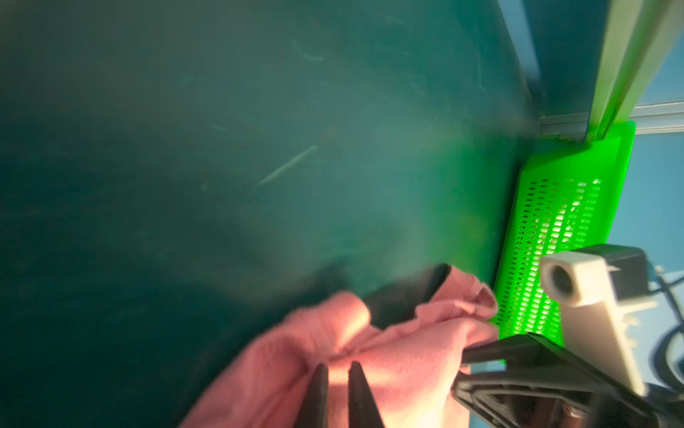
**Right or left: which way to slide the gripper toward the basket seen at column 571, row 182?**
The answer is right.

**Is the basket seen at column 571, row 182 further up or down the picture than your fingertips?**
The basket seen at column 571, row 182 is further up in the picture.

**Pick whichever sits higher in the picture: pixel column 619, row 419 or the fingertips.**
In the picture, the fingertips appear higher than pixel column 619, row 419.

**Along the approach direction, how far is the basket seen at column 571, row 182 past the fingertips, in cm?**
Estimated 23 centimeters.

